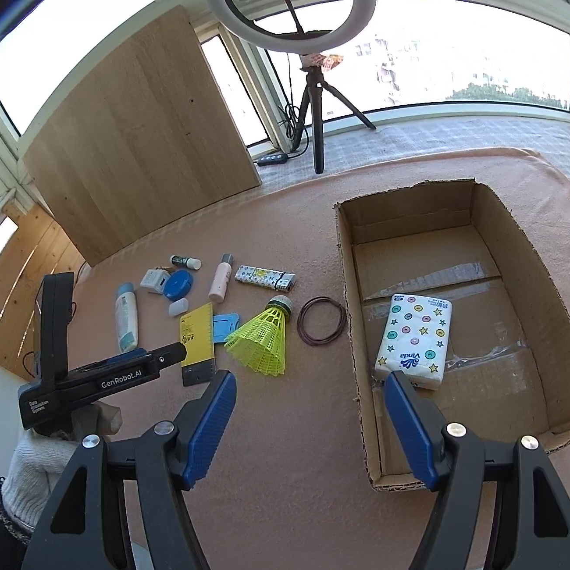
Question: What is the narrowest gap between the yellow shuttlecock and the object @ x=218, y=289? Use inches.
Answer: 3

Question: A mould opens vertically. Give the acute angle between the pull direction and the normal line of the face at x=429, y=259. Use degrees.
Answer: 1

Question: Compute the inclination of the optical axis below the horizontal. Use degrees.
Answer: 48

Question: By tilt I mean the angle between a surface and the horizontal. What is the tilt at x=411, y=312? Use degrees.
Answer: 5

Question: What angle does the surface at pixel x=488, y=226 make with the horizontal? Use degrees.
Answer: 83

